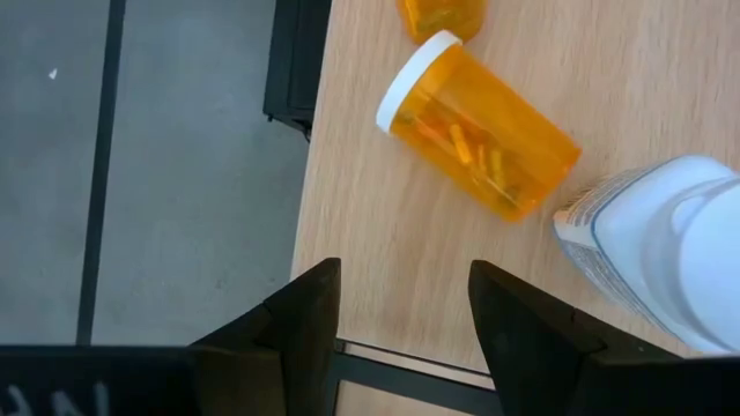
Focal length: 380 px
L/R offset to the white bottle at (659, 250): Right 2.2 inches.
